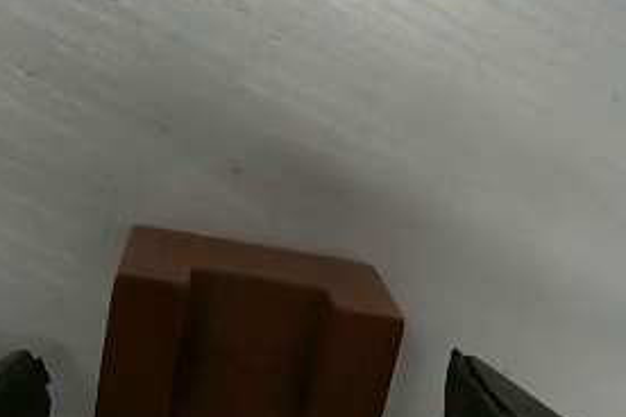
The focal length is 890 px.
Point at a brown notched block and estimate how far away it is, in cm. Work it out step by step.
Position in the image: (239, 343)
Endpoints: (108, 338), (391, 378)
Apparent size = sqrt((391 - 108)^2 + (378 - 338)^2) = 286 px
True size ≈ 4.3 cm
Distance = focal length * true size / apparent size = 890 * 4.3 / 286 = 13.4 cm
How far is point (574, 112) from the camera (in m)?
0.16
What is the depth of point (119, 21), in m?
0.15
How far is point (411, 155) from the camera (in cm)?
15.7
